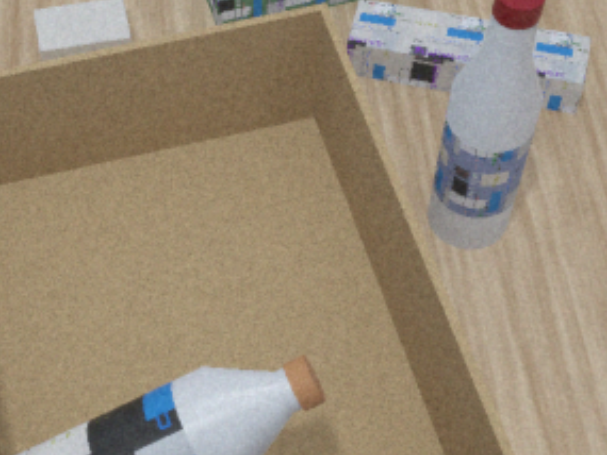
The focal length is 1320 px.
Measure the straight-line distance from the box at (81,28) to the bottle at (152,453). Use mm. 448 millimetres
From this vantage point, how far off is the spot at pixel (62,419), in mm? 890 millimetres
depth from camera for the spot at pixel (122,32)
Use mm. 1062 millimetres
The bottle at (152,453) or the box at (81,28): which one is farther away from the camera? The box
